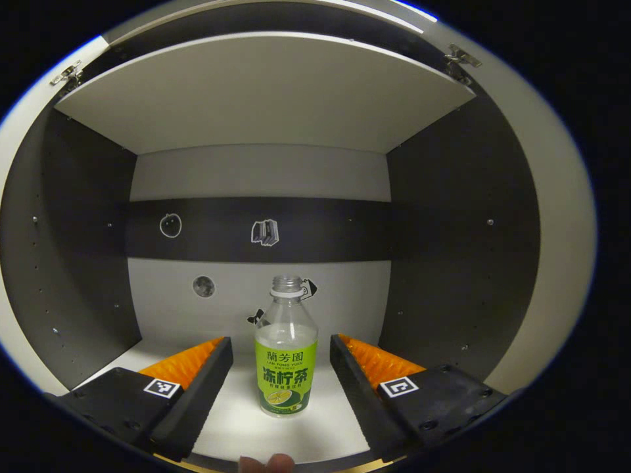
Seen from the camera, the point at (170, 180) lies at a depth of 11 in.
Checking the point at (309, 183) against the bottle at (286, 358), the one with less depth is the bottle at (286, 358).
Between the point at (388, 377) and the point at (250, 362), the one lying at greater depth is the point at (250, 362).
